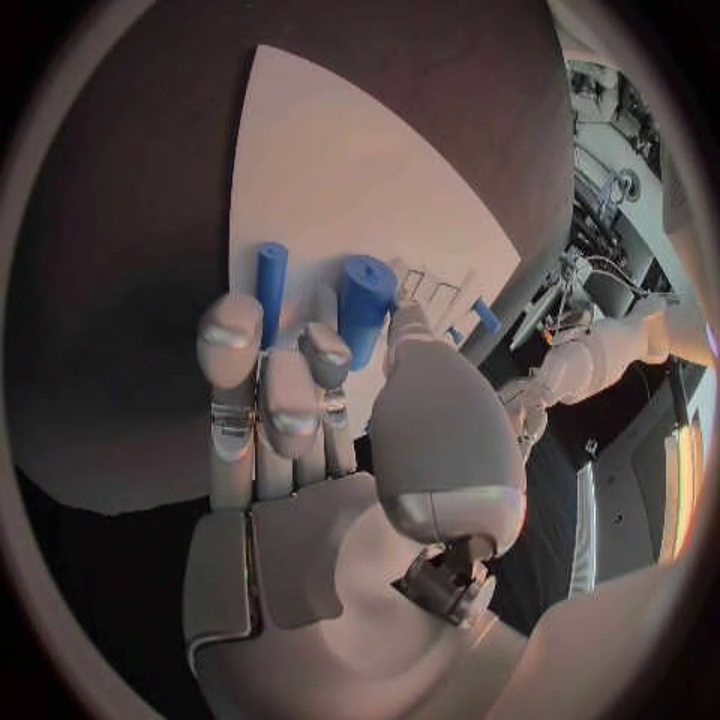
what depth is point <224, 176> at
6.1 centimeters.
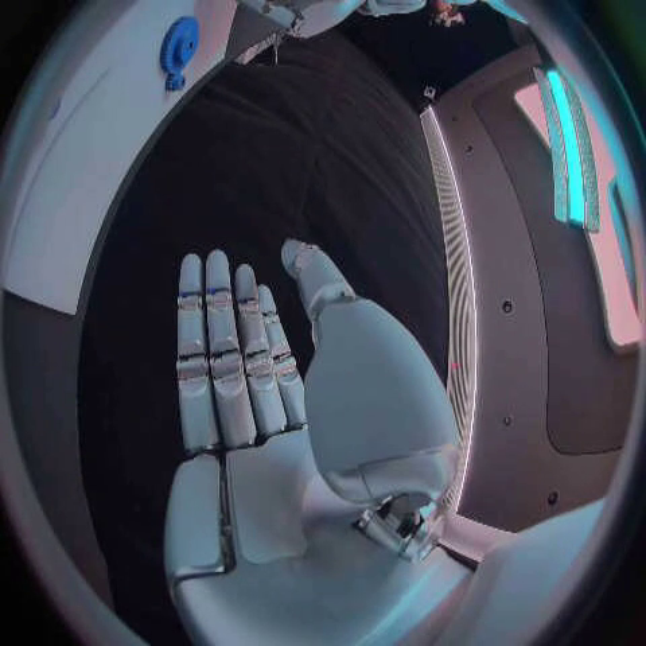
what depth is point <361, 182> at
85.4 centimeters.
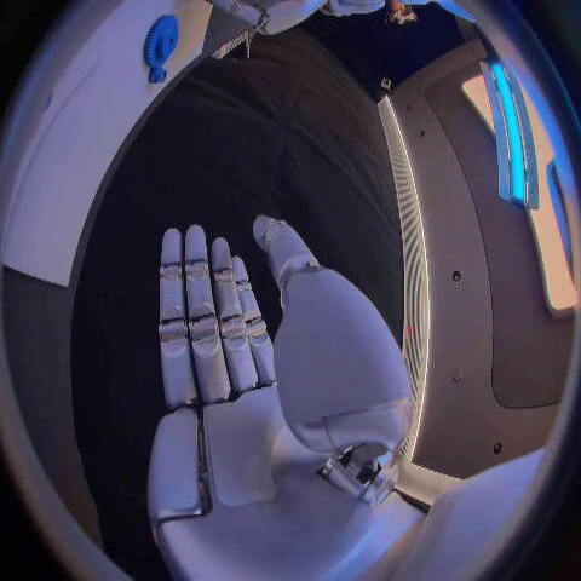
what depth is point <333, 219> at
85.5 centimeters.
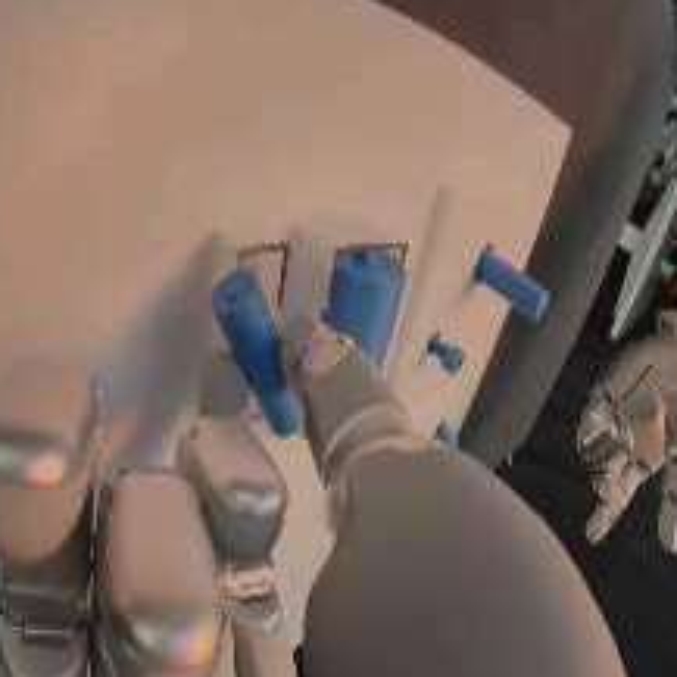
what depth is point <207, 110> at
11.1 centimeters.
